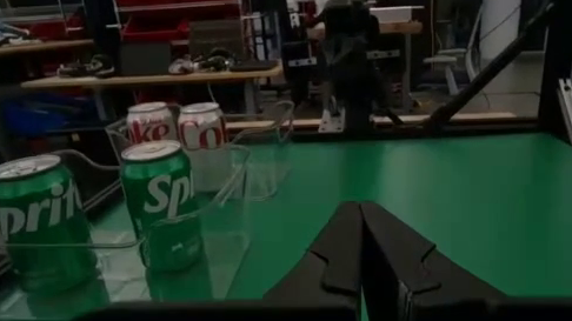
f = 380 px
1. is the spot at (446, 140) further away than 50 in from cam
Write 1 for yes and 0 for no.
0
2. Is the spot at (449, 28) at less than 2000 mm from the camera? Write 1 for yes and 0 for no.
0
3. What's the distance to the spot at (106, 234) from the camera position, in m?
0.486
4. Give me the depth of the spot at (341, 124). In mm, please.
755
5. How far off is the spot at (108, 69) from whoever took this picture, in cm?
293.5
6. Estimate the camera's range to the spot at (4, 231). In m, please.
0.349
